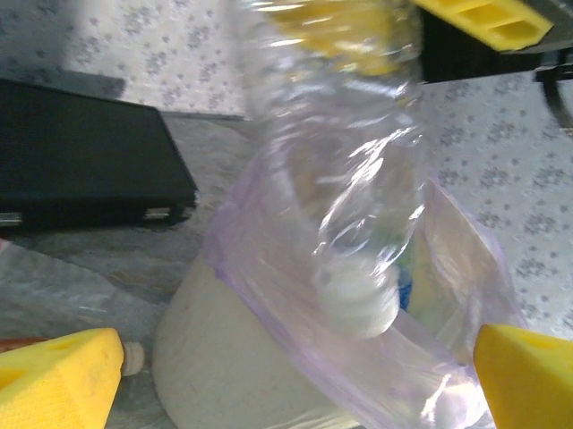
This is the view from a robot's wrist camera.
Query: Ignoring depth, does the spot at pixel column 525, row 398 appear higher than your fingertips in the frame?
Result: no
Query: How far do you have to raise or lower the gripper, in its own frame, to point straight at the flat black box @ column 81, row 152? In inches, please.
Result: down by 1.8
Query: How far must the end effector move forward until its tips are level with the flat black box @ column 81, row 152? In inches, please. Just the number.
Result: 14.0
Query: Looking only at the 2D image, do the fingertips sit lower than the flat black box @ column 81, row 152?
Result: yes
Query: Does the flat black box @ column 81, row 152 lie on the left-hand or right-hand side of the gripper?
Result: left
